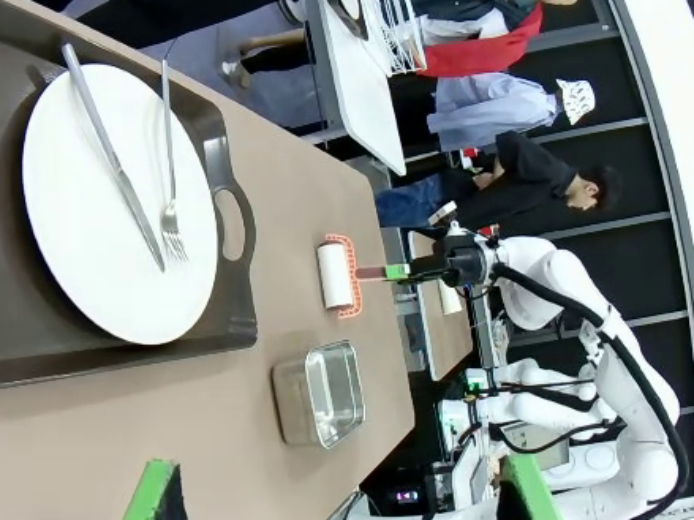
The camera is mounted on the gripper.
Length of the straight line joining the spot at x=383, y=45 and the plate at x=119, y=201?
Roughly 155.2 centimeters.
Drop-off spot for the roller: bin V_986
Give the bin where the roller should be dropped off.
Bin V_986
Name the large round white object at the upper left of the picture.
It is a white plate.
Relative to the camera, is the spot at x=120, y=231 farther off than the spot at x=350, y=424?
Nope.
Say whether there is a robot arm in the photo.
Yes, there is a robot arm in the photo.
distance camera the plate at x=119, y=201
Roughly 48.1 centimeters.
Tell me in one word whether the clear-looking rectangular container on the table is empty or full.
Empty
